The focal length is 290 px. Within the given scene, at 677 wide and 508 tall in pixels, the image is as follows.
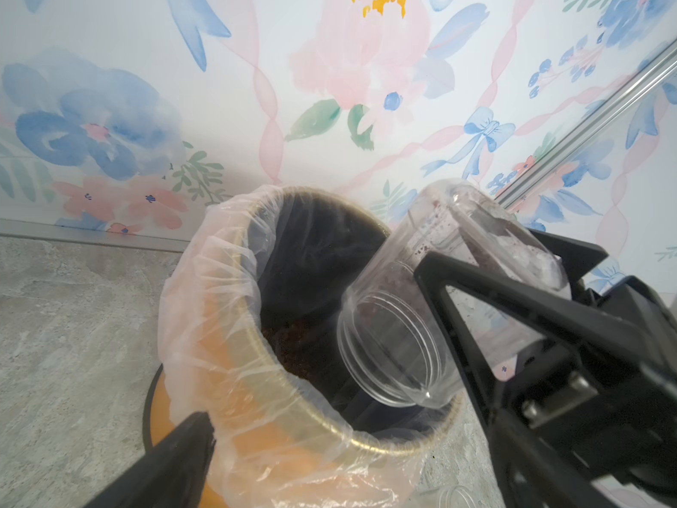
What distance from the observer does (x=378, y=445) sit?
15.9 cm

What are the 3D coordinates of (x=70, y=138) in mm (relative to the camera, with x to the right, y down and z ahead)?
(-297, -121, 336)

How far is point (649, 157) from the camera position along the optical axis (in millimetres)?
557

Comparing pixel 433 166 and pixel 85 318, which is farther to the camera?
pixel 433 166

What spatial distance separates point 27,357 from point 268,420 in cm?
31.7

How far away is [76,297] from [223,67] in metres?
0.303

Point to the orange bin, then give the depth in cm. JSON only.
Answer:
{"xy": [212, 318], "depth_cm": 15.3}

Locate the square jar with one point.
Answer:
[390, 341]

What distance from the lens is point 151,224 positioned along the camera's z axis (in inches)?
17.91

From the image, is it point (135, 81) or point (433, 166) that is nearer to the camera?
point (135, 81)

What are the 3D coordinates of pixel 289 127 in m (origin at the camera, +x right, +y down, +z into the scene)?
(-0.069, -0.168, 0.418)

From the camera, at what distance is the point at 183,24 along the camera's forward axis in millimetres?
299

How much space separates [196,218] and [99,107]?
0.597 ft

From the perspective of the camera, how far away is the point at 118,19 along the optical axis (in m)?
0.281

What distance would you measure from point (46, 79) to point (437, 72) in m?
0.462

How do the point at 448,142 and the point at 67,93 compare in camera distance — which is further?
the point at 448,142

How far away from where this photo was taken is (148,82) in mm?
324

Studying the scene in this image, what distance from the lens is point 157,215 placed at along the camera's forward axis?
44.7 centimetres

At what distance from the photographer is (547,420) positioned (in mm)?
94
